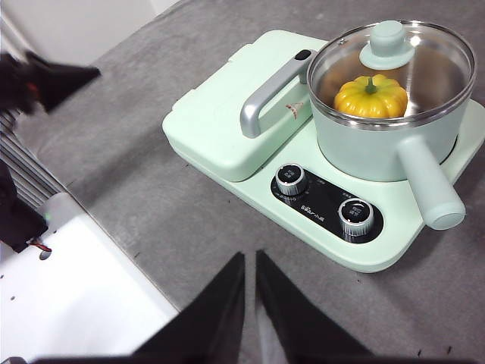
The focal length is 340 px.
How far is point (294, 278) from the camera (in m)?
0.386
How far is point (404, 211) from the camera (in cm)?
34.2
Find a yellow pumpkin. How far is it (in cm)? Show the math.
Location: (376, 96)
Edge pixels: (336, 96), (406, 96)
Span in the image = 406 − 336 = 70 px
Real span ≈ 7.5 cm
Depth = focal length × real span / span in the image = 340 × 7.5 / 70 = 36.4 cm
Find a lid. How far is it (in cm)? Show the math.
Location: (425, 56)
Edge pixels: (384, 21), (400, 127)
Span in the image = √((400 − 384)² + (127 − 21)²) = 107 px
Real span ≈ 10.4 cm
Depth = focal length × real span / span in the image = 340 × 10.4 / 107 = 33.0 cm
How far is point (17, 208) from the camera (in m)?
0.498
